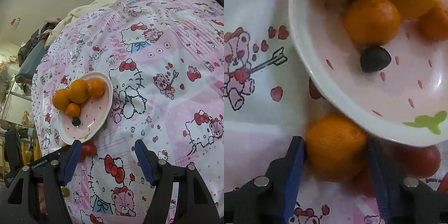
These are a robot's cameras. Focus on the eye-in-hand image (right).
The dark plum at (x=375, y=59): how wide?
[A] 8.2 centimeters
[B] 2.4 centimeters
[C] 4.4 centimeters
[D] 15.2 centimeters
B

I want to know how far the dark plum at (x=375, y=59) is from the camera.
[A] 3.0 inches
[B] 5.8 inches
B

